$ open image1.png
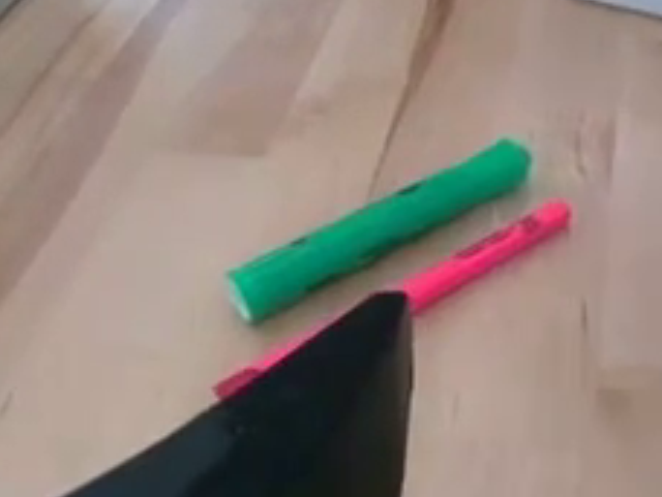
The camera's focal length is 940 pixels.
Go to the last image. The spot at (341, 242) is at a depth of 327 millimetres.
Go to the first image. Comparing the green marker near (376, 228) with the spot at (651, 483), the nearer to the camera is the spot at (651, 483).
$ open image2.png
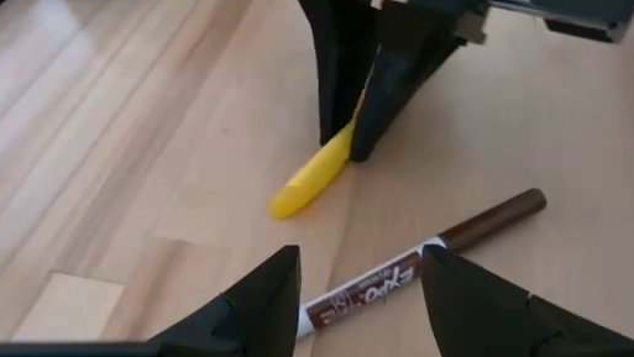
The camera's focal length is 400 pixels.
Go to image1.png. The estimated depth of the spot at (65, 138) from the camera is 412 millimetres.
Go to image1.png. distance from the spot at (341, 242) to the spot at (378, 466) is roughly 236 millimetres
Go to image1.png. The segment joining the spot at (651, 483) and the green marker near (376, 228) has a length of 127 millimetres.
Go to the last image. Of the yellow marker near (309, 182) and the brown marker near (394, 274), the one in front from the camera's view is the brown marker.
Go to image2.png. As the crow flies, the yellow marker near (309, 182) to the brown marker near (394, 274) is 59 millimetres.
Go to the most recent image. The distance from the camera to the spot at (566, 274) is 147 millimetres.
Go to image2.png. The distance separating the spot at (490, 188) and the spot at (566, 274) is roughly 47 millimetres.
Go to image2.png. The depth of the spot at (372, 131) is 187 millimetres.
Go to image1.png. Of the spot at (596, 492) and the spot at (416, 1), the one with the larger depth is the spot at (416, 1).
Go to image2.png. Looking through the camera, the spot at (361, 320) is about 152 millimetres away.
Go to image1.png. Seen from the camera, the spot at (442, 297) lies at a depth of 320 millimetres.
